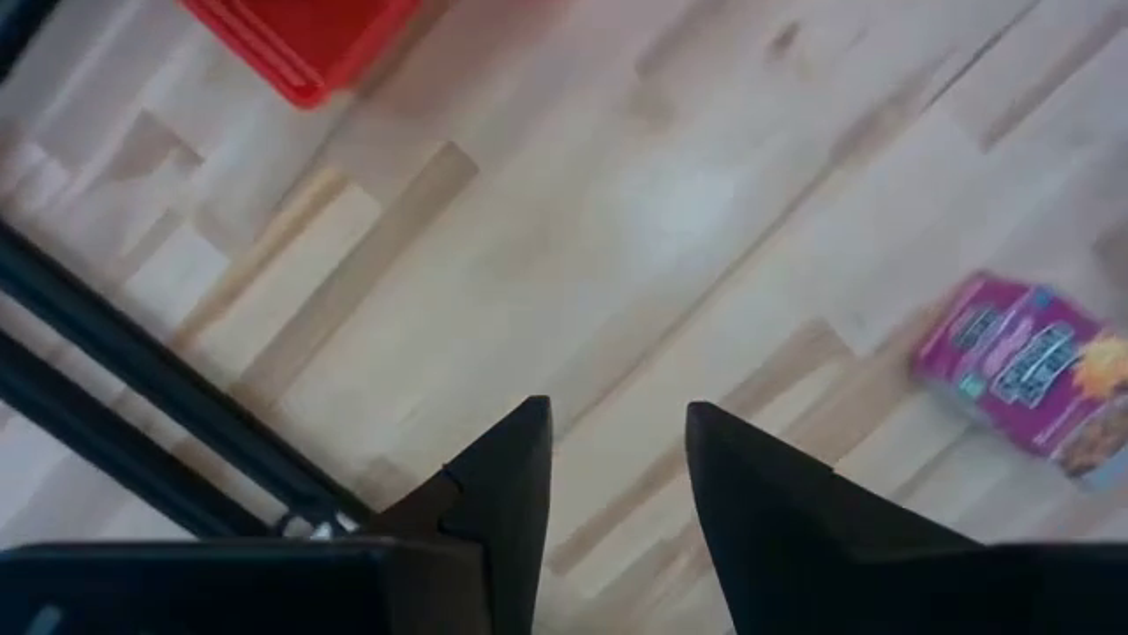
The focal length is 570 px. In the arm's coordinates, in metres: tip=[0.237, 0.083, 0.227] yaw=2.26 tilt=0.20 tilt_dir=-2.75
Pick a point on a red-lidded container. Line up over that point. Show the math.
Red-lidded container: pixel (311, 43)
Going straight down, the gripper lands at: (565, 295)
Gap right in the picture ≈ -0.132 m
Gap up in the picture ≈ 0.134 m
Picture right, in the arm's axes = (cos(yaw), sin(yaw)) = (cos(2.26), sin(2.26)) = (-0.636, 0.772)
Picture up, in the arm's axes = (-sin(yaw), cos(yaw)) = (-0.772, -0.636)
Move = gap right * picture right + gap up * picture up = -0.132 * (-0.636, 0.772) + 0.134 * (-0.772, -0.636) = (-0.019, -0.187) m
New position = tip + move = (0.237, 0.083) + (-0.019, -0.187) = (0.218, -0.104) m
Distance to move = sqrt((-0.019)^2 + (-0.187)^2) = 0.188 m
Lined up before moving (within 0.02 m)? 0.188 >= 0.02, so no
